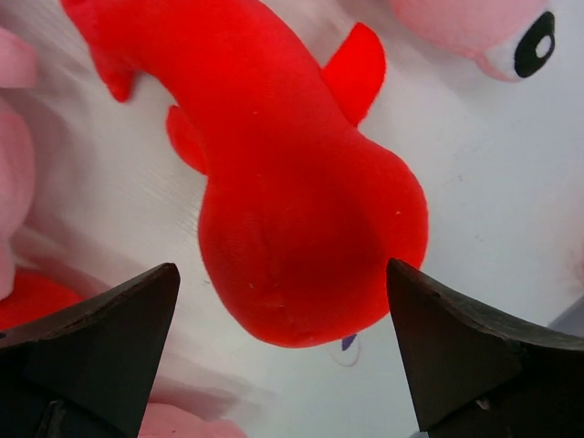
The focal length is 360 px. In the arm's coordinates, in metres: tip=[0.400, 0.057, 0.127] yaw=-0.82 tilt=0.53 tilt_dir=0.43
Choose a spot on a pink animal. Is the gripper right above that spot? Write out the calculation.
Pink animal: pixel (505, 36)
Where the gripper would land: (279, 263)
Gap right in the image ~ 0.104 m
Gap up in the image ~ 0.090 m
Image right, in the arm's axes = (cos(yaw), sin(yaw)) = (cos(-0.82), sin(-0.82)) = (0.682, -0.731)
Image up, in the arm's axes = (-sin(yaw), cos(yaw)) = (0.731, 0.682)
Move = gap right * image right + gap up * image up = 0.104 * (0.682, -0.731) + 0.090 * (0.731, 0.682) = (0.137, -0.015) m
Target = tip + move = (0.400, 0.057) + (0.137, -0.015) = (0.537, 0.042) m
Distance to move = sqrt(0.137**2 + (-0.015)**2) = 0.138 m
Lined up (within 0.02 m)? 0.138 >= 0.02, so no
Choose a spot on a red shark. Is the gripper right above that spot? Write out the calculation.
Red shark: pixel (311, 205)
Where the gripper would land: (279, 263)
Gap right in the image ~ 0.014 m
Gap up in the image ~ 0.024 m
Image right, in the arm's axes = (cos(yaw), sin(yaw)) = (cos(-0.82), sin(-0.82)) = (0.682, -0.731)
Image up, in the arm's axes = (-sin(yaw), cos(yaw)) = (0.731, 0.682)
Move = gap right * image right + gap up * image up = 0.014 * (0.682, -0.731) + 0.024 * (0.731, 0.682) = (0.027, 0.006) m
Target = tip + move = (0.400, 0.057) + (0.027, 0.006) = (0.427, 0.063) m
Distance to move = sqrt(0.027**2 + 0.006**2) = 0.028 m
Lined up (within 0.02 m)? 0.028 >= 0.02, so no
